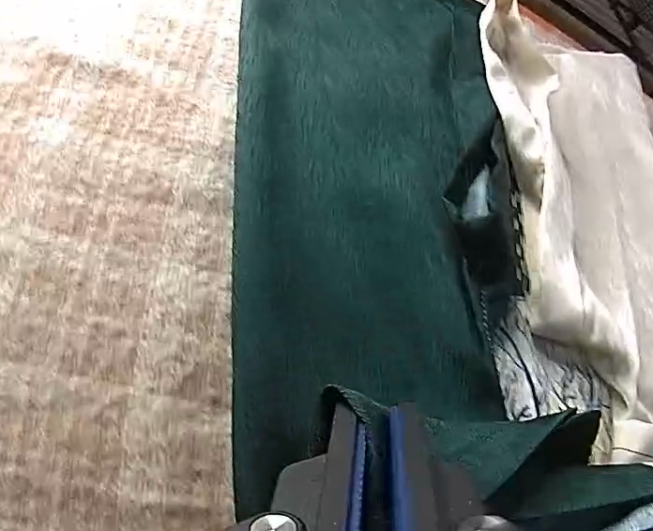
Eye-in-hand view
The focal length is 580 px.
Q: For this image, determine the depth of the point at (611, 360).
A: about 204 mm
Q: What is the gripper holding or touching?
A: A fold of dark green fabric.
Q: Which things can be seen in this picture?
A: Dark green fabric, cream shiny fabric, a patterned grey-white fabric, a mottled beige-brown surface and gripper jaws.
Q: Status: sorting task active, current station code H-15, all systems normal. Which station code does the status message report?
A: The status message reports station code H-15.
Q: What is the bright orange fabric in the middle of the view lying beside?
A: The fabric is dark green, not orange; it lies beside a mottled beige-brown surface.
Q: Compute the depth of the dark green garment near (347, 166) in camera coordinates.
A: about 196 mm
